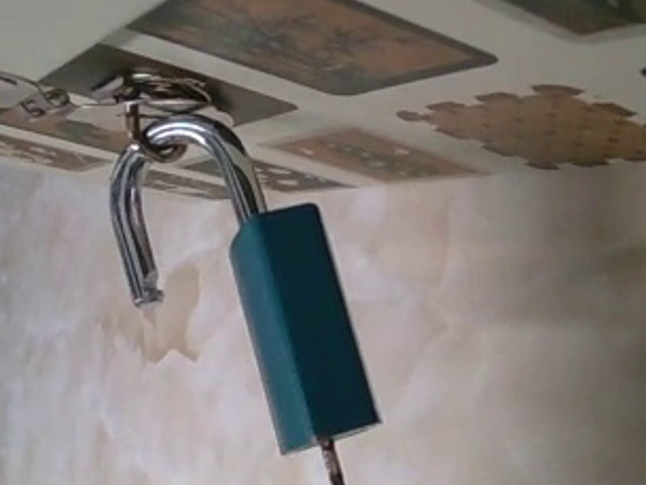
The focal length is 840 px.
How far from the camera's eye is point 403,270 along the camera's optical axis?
0.480 feet

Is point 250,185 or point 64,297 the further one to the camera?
point 64,297

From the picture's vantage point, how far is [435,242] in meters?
0.140

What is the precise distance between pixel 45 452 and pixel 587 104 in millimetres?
274

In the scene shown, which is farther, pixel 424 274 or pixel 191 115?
pixel 424 274

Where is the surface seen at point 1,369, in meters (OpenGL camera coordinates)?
(-0.149, -0.059, -0.392)

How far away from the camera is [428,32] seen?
0.237ft

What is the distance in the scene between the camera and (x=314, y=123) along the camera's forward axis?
113 millimetres

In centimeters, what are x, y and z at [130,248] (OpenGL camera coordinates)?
(-2.6, -0.1, -11.2)

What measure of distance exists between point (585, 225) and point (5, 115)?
0.086 metres

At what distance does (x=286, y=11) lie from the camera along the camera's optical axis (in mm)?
72

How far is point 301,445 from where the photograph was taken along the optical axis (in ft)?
0.281

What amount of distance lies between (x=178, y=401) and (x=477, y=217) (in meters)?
0.114

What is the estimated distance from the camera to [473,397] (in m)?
0.125

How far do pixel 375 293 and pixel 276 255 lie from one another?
0.217ft

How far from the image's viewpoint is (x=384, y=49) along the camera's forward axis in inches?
3.09

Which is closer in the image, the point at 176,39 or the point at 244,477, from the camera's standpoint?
the point at 176,39

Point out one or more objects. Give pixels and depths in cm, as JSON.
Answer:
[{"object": "tiny blue padlock", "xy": [308, 331], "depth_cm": 8.6}]
